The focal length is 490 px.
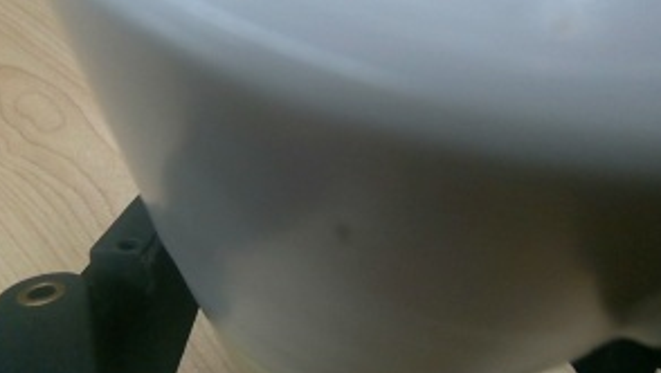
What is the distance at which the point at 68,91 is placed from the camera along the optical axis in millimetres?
172

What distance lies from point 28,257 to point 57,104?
0.193 ft

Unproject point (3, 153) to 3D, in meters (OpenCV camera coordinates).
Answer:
(-0.107, -0.011, 0.156)

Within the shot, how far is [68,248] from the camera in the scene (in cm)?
14.0

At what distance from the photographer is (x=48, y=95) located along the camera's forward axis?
6.69 inches

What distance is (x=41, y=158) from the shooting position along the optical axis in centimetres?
15.6

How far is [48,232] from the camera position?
5.58 inches

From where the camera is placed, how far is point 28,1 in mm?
196

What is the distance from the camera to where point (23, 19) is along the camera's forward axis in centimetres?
19.0

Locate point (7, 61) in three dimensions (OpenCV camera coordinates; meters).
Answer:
(-0.122, -0.047, 0.177)

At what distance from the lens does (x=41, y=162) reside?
155mm

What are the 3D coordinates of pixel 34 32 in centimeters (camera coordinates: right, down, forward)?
(-11.7, -6.1, 18.6)

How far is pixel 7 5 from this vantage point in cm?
19.4
